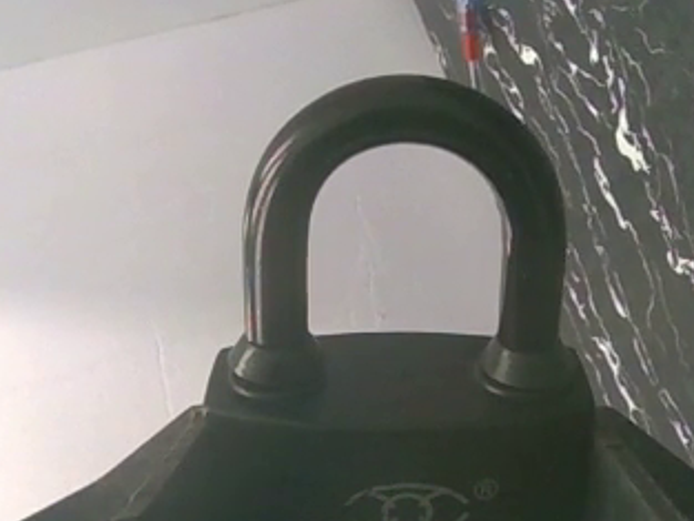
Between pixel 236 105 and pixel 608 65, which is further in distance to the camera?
pixel 236 105

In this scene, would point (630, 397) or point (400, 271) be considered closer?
point (630, 397)

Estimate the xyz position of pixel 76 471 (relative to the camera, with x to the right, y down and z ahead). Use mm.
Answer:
(-223, 176, 812)

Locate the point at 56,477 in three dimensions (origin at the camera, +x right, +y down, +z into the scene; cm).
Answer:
(-23.9, 18.1, 80.9)

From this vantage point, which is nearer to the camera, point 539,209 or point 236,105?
point 539,209

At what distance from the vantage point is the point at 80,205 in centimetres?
88.5

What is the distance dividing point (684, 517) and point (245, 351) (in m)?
0.065

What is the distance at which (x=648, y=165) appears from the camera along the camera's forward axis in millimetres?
568

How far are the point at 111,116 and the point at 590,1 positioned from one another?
0.493 meters

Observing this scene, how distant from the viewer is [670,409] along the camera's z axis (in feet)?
2.063

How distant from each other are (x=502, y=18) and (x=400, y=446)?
0.638 metres

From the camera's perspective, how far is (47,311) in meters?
0.853

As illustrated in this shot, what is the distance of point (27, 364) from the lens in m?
0.838

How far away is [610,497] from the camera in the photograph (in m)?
0.115

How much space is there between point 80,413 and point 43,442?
0.038 metres

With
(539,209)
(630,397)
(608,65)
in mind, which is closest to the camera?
(539,209)

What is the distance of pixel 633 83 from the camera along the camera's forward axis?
55.7 cm

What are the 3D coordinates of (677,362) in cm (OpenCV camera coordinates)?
(21.3, 6.6, 60.0)

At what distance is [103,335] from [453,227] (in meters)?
0.329

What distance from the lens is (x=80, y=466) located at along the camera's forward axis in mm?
813

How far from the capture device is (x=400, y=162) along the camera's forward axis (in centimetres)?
91.7

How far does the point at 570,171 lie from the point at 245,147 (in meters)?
0.346

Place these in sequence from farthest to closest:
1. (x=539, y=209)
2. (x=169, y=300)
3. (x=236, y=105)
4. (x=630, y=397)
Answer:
1. (x=236, y=105)
2. (x=169, y=300)
3. (x=630, y=397)
4. (x=539, y=209)
